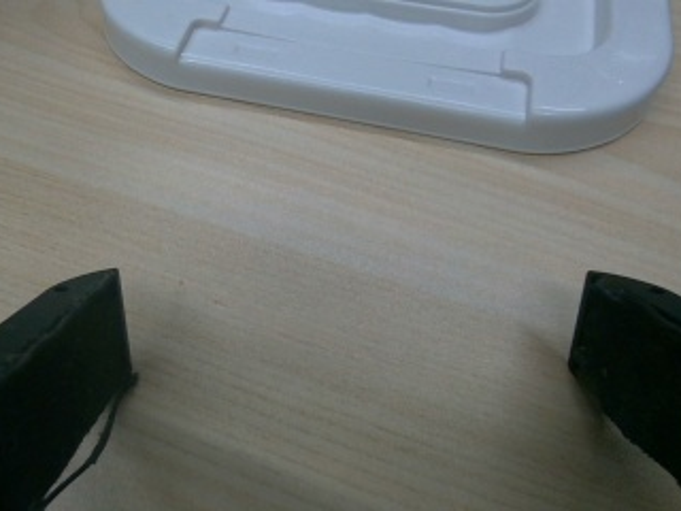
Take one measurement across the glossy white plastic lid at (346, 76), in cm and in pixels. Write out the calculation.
Real size ≈ 13.9 cm
Endpoints: (150, 76), (662, 76)
Size in pixels = 662 - 150 = 512 px
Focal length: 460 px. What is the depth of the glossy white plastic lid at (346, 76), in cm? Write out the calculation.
Distance = focal length * real size / size in pixels = 460 * 13.9 / 512 = 12.5 cm
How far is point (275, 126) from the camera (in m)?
0.13
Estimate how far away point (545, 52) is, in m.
0.13
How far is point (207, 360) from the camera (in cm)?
9.8
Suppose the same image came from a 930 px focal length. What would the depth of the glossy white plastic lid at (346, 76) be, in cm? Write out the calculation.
Distance = focal length * real size / size in pixels = 930 * 13.9 / 512 = 25.2 cm
